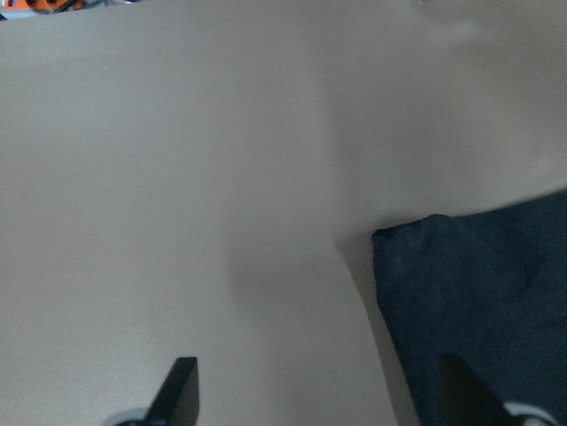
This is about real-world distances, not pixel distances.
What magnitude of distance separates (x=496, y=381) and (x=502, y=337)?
1.04 inches

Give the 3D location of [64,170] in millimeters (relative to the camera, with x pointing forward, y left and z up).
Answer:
(262, 140, 28)

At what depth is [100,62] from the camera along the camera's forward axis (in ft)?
0.94

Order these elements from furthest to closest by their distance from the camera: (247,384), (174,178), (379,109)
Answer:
(379,109) > (174,178) > (247,384)

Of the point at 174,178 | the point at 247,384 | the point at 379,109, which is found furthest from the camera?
the point at 379,109

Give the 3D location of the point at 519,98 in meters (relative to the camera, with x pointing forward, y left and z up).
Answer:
(0.311, -0.179, 0.089)

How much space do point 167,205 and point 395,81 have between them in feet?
0.61

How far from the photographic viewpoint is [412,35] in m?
0.32

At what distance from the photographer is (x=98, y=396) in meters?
0.23

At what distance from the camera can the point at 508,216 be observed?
27.9 centimetres

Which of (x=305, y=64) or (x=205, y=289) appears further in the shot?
(x=305, y=64)

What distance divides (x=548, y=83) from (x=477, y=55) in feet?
0.20

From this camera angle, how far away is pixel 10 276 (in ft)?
0.79

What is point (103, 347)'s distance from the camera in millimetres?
233

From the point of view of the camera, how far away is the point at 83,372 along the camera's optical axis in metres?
0.23

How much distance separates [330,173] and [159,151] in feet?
0.38

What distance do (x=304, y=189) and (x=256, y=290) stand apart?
0.242 feet

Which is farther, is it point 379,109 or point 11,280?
point 379,109

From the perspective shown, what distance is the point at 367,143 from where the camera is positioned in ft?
0.95

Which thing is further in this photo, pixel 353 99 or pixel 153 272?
pixel 353 99

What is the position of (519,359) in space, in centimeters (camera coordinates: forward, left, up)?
(25.4, -14.6, -8.9)

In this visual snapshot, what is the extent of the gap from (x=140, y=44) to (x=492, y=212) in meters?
0.27

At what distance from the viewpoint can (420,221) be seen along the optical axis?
0.27m
